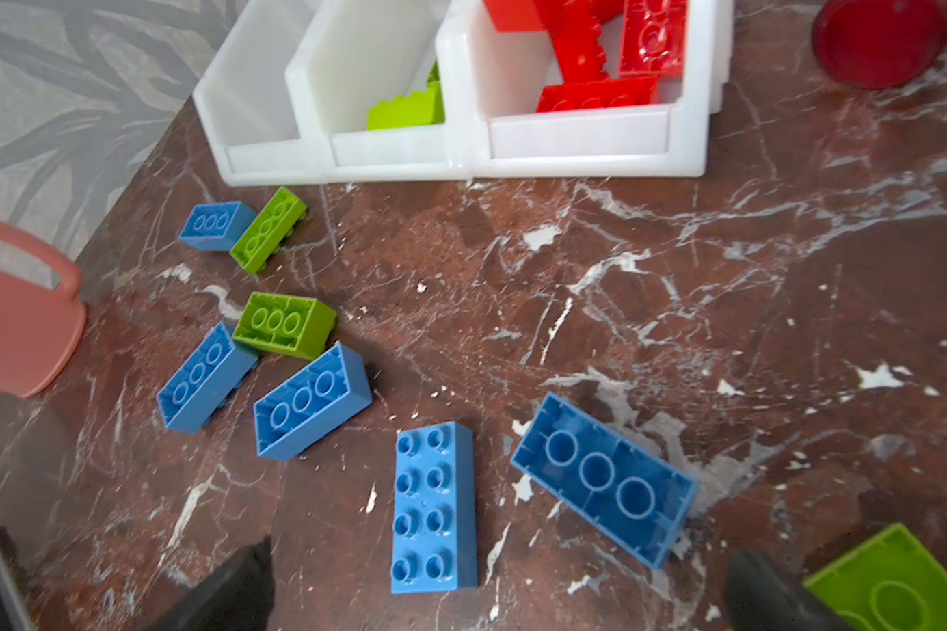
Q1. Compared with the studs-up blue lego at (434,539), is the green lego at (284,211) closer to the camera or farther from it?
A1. Farther

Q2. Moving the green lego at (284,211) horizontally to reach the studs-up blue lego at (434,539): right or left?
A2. Right

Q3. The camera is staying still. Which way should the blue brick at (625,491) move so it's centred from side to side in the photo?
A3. Left

